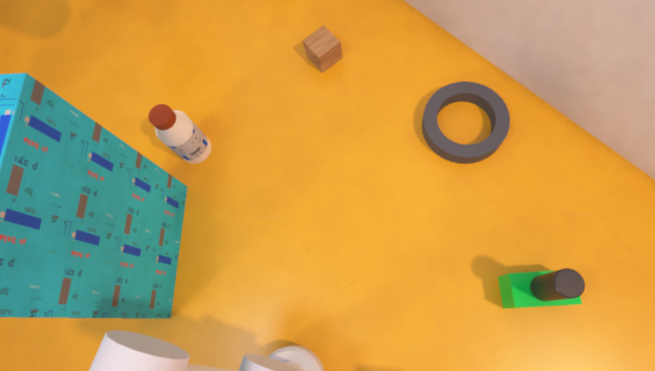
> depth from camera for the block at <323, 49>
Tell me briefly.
Somewhere near 603 mm.
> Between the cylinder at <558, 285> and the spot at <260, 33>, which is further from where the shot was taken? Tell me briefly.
The spot at <260, 33>.
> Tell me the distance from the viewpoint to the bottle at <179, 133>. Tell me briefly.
539 mm or so.
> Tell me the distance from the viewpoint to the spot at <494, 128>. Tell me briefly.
555 mm, roughly.
